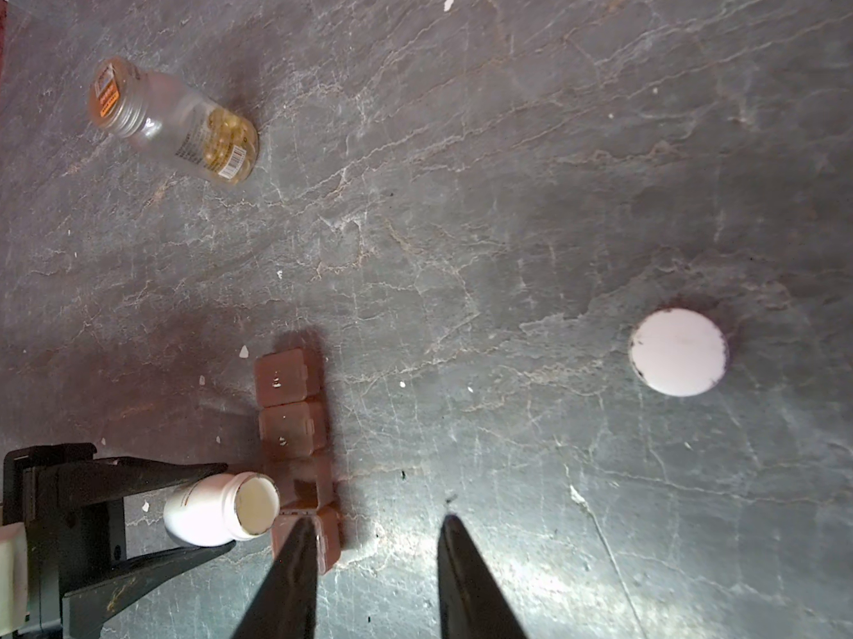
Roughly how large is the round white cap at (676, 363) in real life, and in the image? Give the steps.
Real size ≈ 3.2 cm
Edges: (671, 396), (685, 309)
Size in the image = √((685 - 671)² + (396 - 309)²) = 88 px
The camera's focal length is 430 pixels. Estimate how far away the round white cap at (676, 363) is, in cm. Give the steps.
Depth = focal length × real size / size in the image = 430 × 3.2 / 88 = 15.6 cm
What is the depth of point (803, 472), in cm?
15.5
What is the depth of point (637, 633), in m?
0.176
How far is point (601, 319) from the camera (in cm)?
19.2
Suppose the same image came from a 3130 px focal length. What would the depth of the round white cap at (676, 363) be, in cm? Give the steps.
Depth = focal length × real size / size in the image = 3130 × 3.2 / 88 = 113.8 cm
